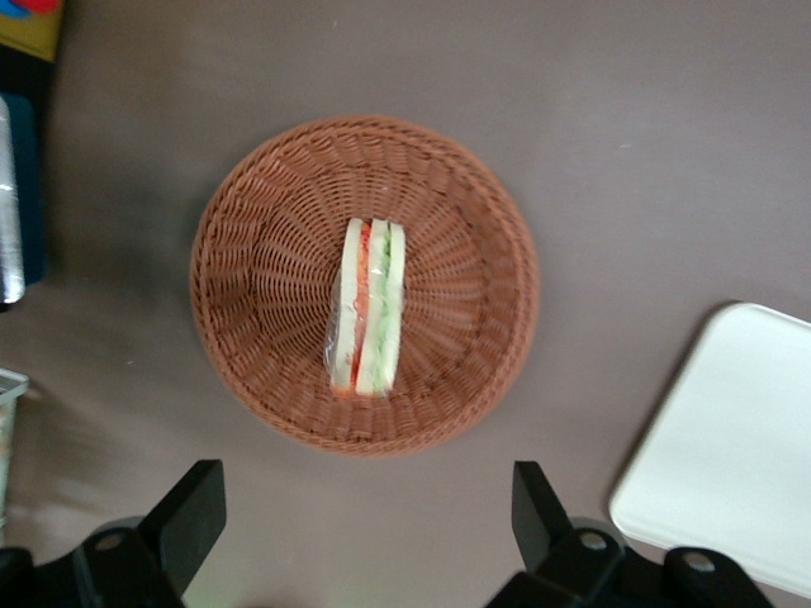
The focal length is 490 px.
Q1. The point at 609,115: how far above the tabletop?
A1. 0.0cm

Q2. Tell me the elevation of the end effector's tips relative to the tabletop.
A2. 31.4cm

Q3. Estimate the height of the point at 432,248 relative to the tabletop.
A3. 1.6cm

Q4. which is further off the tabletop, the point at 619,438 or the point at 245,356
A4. The point at 245,356

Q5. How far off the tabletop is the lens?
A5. 45.9cm

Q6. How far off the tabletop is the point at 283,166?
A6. 3.5cm

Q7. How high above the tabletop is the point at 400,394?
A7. 1.9cm

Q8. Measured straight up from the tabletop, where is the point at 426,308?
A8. 1.6cm

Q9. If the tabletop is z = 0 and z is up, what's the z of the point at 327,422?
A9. 4.1cm

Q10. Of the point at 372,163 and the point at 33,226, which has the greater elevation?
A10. The point at 33,226

